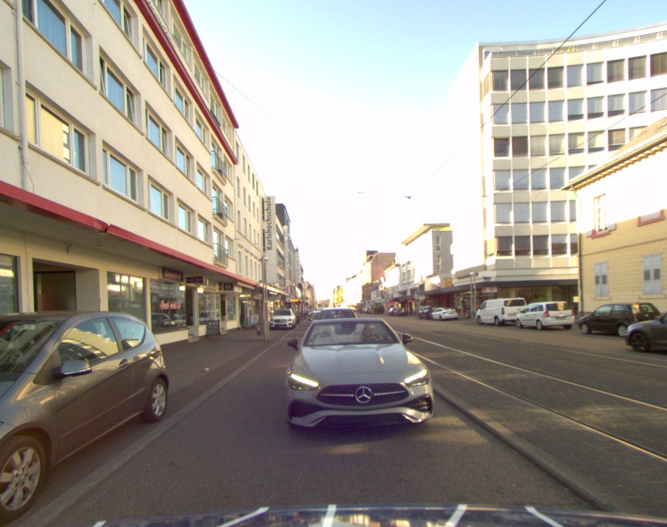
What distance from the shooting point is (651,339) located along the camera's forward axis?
1095 cm

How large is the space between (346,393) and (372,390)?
0.96 feet

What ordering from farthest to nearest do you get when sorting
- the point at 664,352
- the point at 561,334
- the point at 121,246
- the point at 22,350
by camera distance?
the point at 561,334 > the point at 664,352 > the point at 121,246 > the point at 22,350

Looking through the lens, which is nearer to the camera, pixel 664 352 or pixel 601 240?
pixel 664 352

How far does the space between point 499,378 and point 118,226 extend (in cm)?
1191

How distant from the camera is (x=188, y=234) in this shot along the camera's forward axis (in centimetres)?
1976

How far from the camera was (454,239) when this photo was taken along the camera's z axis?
159ft

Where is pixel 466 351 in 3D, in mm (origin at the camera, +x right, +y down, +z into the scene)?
(4439, 2945, 12562)

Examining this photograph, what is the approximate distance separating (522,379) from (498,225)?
33.1 metres

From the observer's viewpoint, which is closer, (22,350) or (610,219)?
(22,350)

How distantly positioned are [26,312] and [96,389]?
6.20 m

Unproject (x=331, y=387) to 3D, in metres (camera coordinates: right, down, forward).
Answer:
(-0.02, 1.40, 4.21)

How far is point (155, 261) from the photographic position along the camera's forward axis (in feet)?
43.0

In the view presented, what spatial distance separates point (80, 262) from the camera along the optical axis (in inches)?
413

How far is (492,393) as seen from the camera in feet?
21.8

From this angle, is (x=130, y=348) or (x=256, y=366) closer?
(x=130, y=348)

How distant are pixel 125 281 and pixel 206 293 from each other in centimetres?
1009

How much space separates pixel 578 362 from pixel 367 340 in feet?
21.8

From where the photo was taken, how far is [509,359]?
34.7 feet

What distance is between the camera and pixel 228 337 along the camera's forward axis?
22.7 metres

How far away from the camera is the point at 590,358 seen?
33.9 ft

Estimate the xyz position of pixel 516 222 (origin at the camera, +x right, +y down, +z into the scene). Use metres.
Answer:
(17.63, -3.81, 38.14)

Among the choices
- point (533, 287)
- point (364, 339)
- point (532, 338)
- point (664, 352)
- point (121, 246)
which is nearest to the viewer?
point (364, 339)
